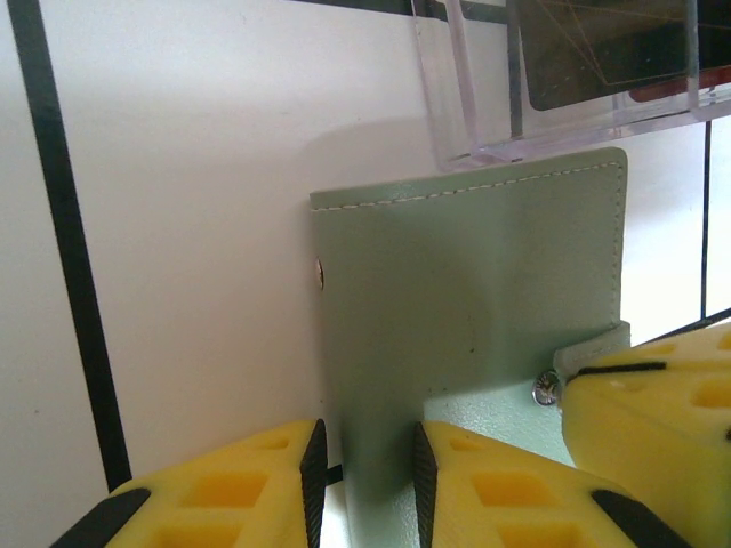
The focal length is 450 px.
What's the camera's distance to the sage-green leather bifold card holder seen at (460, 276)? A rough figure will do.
About 9cm.

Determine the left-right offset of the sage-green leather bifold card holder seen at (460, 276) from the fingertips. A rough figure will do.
For the sage-green leather bifold card holder seen at (460, 276): 2cm to the right.

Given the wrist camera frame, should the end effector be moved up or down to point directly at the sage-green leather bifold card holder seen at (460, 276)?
Head up to aim at the sage-green leather bifold card holder seen at (460, 276).

